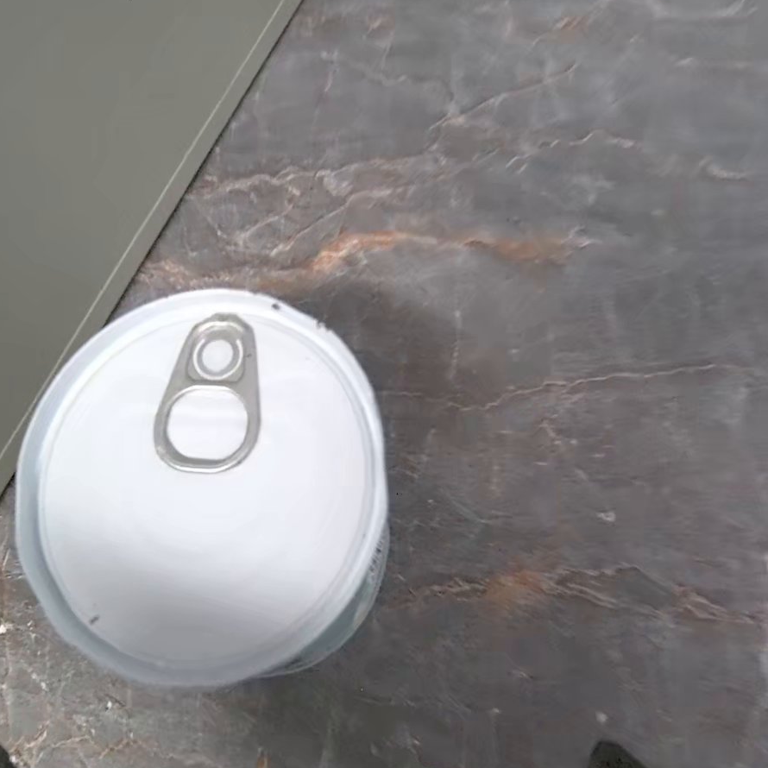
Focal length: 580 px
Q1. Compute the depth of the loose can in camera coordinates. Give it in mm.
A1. 114

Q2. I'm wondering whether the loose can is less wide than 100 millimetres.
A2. yes

